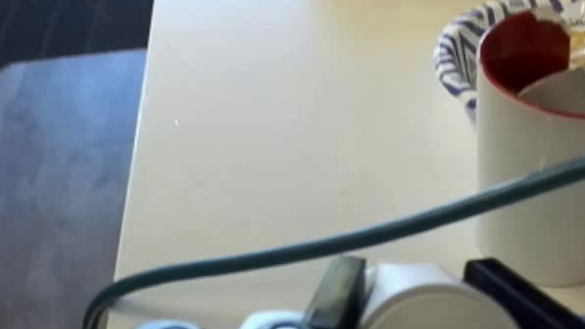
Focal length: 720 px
the white mug at (551,238) camera distance (centimetres): 34
depth reading for the spot at pixel (110,131) (centimetres): 194
the spot at pixel (95,187) camera distance (centimetres): 178
the spot at pixel (432,158) depth (centimetres): 44
